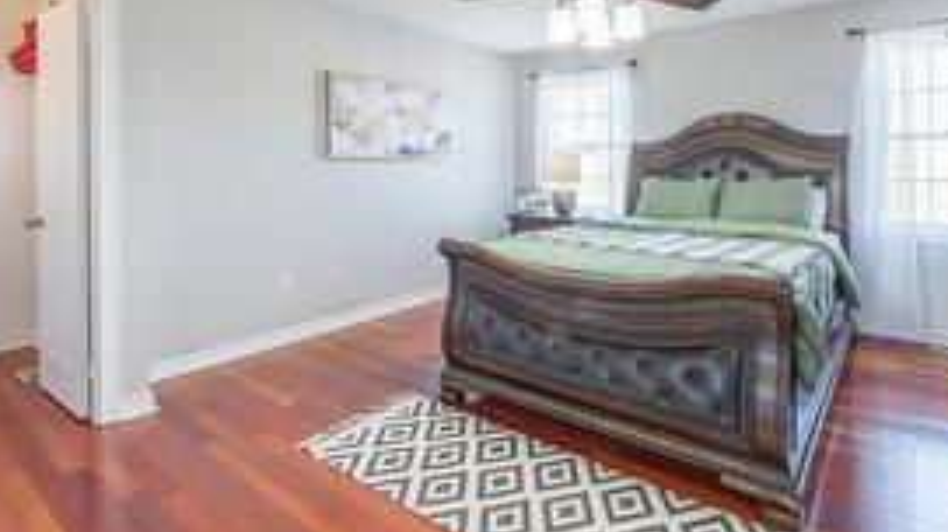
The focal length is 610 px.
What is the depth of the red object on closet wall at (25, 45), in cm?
394.1
